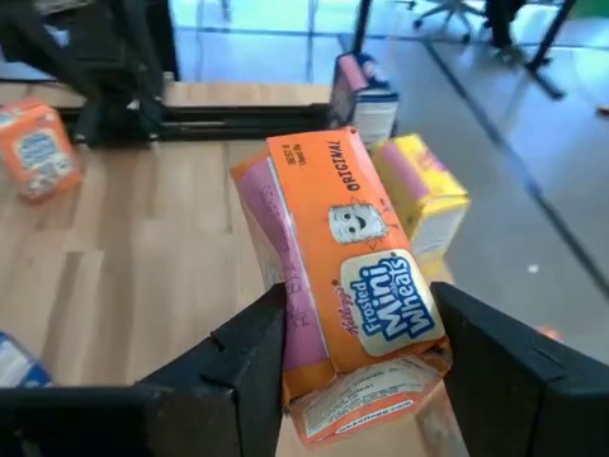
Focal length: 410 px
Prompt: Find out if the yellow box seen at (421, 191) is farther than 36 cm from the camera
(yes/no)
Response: no

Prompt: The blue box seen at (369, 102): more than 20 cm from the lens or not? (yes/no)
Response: yes

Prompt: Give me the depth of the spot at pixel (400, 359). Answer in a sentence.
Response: The distance between the lens and the spot at pixel (400, 359) is 8.8 cm.

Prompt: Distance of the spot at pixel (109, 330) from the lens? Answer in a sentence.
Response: The distance from the camera to the spot at pixel (109, 330) comes out to 47.0 cm.

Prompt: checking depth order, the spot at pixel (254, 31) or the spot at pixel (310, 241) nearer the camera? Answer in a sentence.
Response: In this photo, of the spot at pixel (254, 31) and the spot at pixel (310, 241), the one closer to the camera is the spot at pixel (310, 241).

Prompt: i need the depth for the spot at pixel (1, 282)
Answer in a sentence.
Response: Looking through the camera, the spot at pixel (1, 282) is about 49.8 cm away.

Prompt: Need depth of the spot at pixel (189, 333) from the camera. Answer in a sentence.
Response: The camera is separated from the spot at pixel (189, 333) by 47.6 cm.

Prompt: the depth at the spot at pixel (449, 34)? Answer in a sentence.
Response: The picture puts the spot at pixel (449, 34) at a depth of 325.5 cm.

